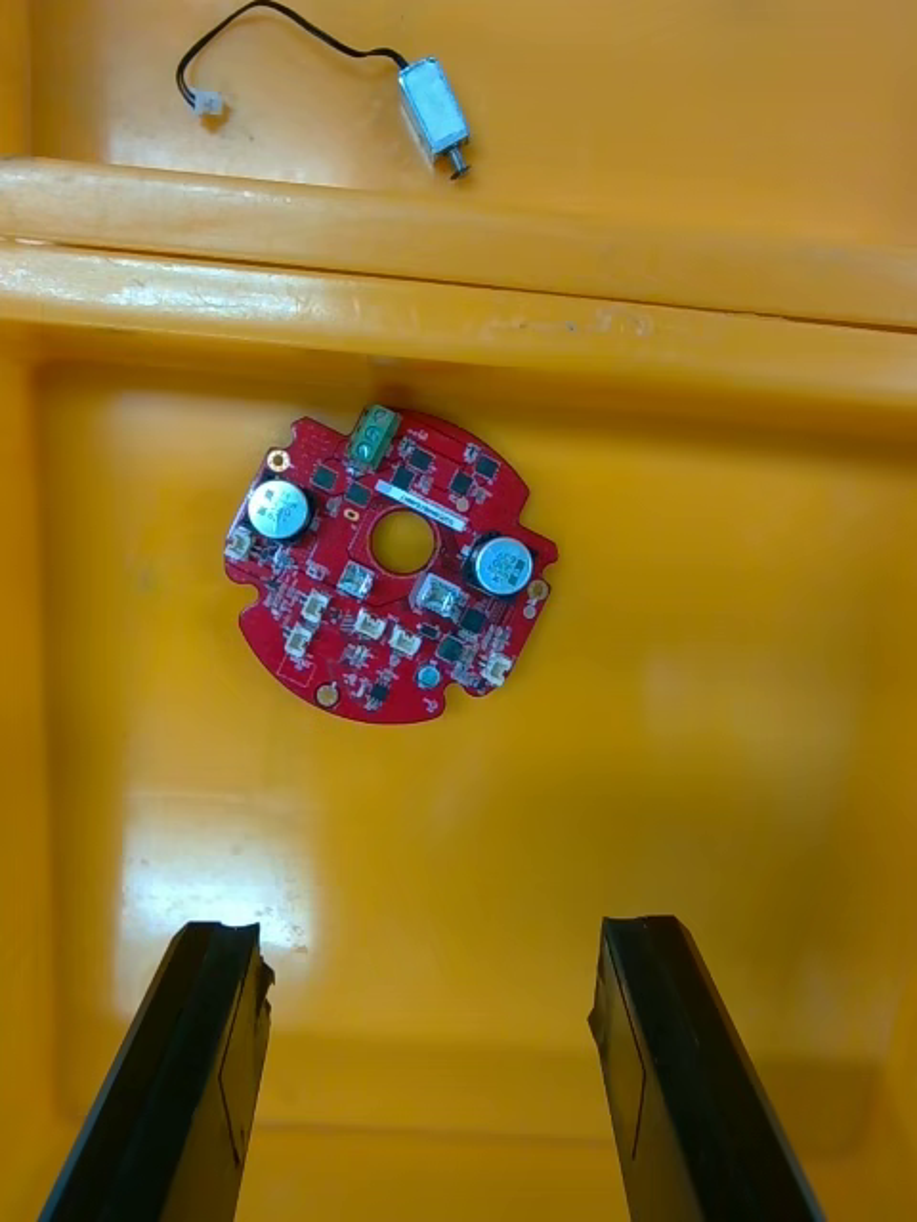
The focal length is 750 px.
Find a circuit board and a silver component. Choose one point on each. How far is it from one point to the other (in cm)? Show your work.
Circuit board: pixel (323, 613), depth ≈ 21.7 cm
Silver component: pixel (272, 506), depth ≈ 19.8 cm
Offset in the image plane ≈ 3.1 cm
Depth offset = 21.7 - 19.8 = 1.9 cm
Straight-line distance = √(offset in the image plane² + depth offset²) = √(3.1² + 1.9²) = 3.6 cm
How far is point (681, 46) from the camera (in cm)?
19.7
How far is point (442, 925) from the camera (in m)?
0.252
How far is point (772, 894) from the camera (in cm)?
25.4
